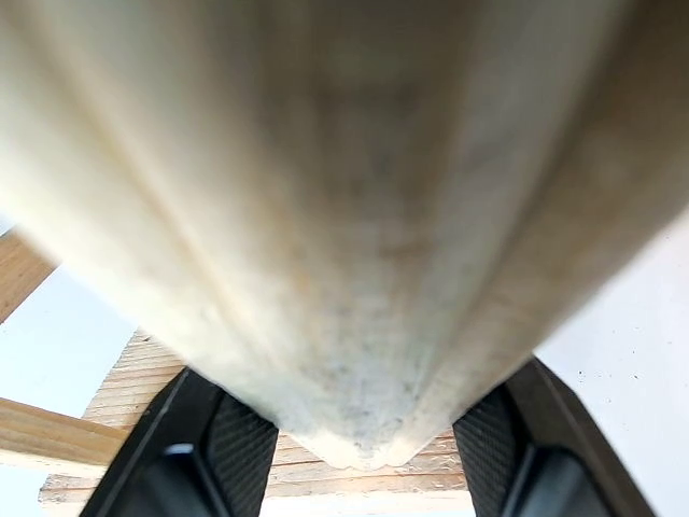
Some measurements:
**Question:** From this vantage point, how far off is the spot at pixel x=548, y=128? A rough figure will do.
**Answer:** Its depth is about 4 centimetres.

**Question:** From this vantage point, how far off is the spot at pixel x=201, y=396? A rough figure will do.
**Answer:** Its depth is about 6 centimetres.

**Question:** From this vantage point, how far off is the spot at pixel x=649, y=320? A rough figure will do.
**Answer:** Its depth is about 21 centimetres.

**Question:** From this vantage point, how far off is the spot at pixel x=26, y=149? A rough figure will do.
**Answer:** Its depth is about 4 centimetres.

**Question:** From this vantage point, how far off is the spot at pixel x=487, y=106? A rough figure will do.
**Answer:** Its depth is about 3 centimetres.

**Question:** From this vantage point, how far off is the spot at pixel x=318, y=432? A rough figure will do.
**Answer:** Its depth is about 7 centimetres.

